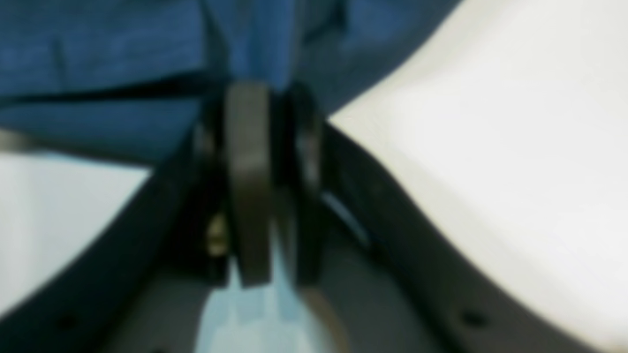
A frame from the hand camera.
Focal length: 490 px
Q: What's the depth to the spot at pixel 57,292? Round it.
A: 0.06 meters
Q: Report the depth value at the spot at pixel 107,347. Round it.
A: 0.06 meters
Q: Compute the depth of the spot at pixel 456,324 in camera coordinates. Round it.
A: 0.06 meters
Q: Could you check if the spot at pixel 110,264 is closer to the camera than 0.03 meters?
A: No
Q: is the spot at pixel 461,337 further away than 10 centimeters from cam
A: No
